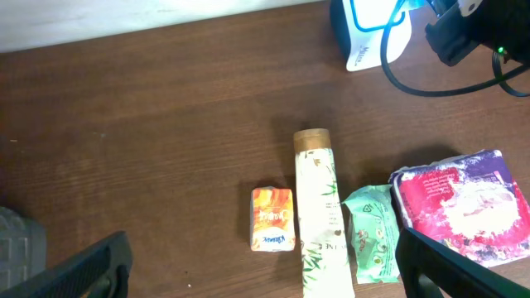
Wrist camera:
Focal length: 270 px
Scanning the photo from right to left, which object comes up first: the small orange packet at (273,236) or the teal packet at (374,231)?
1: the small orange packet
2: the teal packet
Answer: 2
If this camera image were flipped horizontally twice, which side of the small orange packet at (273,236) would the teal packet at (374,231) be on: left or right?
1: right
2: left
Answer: 1
